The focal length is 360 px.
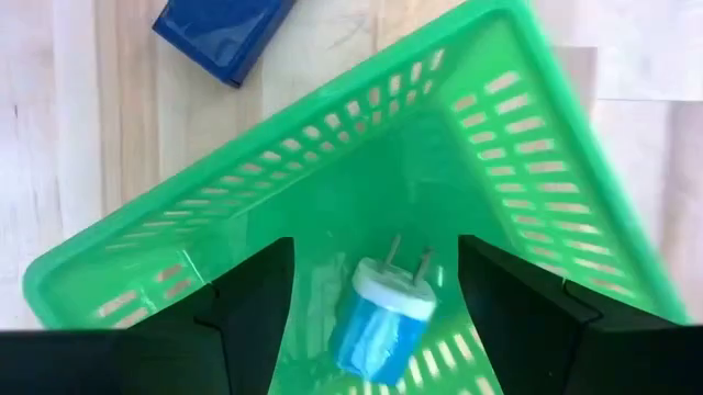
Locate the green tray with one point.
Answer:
(220, 219)

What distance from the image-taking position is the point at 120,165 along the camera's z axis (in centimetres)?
16.6

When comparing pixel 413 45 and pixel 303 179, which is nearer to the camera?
pixel 413 45

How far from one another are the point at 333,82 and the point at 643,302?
0.364 feet

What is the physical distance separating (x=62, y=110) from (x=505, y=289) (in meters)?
0.198

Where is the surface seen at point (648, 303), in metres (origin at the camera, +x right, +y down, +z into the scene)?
(0.087, 0.032, 0.103)

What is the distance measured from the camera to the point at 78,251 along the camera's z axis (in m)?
0.103

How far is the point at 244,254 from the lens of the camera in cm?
16.4

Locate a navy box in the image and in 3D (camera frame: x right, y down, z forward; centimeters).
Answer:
(220,33), at (-5.0, -6.2, 13.7)

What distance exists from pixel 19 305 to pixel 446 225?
0.214 meters

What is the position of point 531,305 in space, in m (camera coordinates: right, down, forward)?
(0.036, 0.022, 0.070)

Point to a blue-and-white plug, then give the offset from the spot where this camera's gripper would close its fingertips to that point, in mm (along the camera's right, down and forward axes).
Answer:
(385, 318), offset (3, 29, 26)

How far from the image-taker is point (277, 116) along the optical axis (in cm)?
10.1

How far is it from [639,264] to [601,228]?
0.52 inches

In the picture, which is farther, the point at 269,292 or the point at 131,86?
the point at 131,86

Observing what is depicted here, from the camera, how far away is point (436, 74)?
123 millimetres

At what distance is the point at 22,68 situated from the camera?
0.163 m

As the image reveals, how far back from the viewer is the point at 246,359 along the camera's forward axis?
0.226 feet

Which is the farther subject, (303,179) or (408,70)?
(303,179)

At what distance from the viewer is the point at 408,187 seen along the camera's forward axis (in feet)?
0.515
